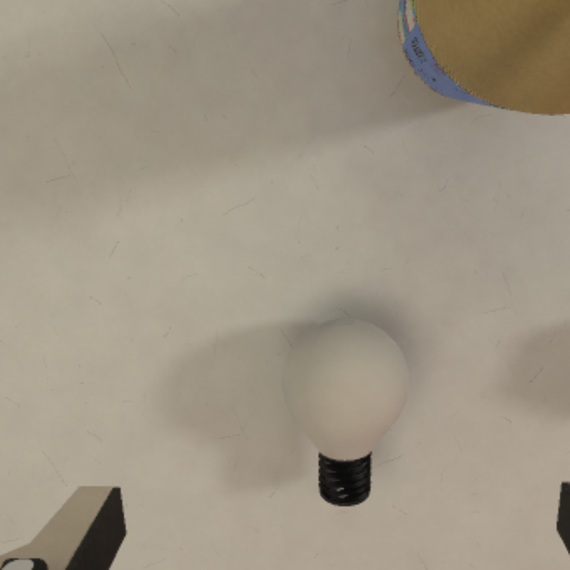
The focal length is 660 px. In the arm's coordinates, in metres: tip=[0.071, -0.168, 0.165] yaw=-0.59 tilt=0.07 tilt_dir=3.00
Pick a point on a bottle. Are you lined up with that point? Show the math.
Bottle: pixel (554, 22)
Spot straight below the gripper: (362, 258)
Gap right in the picture ≈ 0.038 m
Gap up in the picture ≈ 0.088 m
Picture right, in the arm's axes = (cos(yaw), sin(yaw)) = (cos(-0.59), sin(-0.59)) = (0.831, -0.556)
Picture up, in the arm's axes = (-sin(yaw), cos(yaw)) = (0.556, 0.831)
Move = gap right × picture right + gap up × picture up = 0.038 × (0.831, -0.556) + 0.088 × (0.556, 0.831) = (0.081, 0.052) m
Goal = tip + move = (0.071, -0.168) + (0.081, 0.052) = (0.152, -0.116) m
Distance to move = √(0.081² + 0.052²) = 0.096 m
Lined up (within 0.02 m)? 0.096 ≥ 0.02, so no
